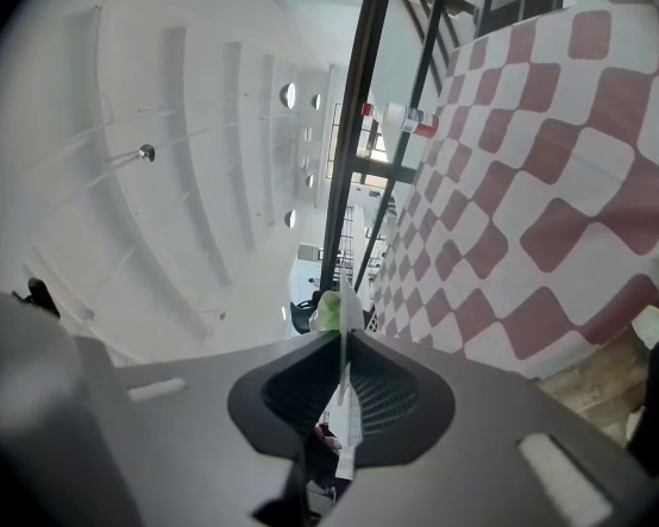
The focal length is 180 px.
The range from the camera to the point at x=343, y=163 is 0.6 metres.
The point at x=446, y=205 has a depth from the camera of 0.4 metres.
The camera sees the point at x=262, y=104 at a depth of 3.5 metres.
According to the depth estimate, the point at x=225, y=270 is 4.1 metres from the camera.
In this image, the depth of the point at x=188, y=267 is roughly 3.1 metres.
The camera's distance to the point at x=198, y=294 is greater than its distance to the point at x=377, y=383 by 3.3 metres.
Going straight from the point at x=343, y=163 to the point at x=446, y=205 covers 0.4 metres.
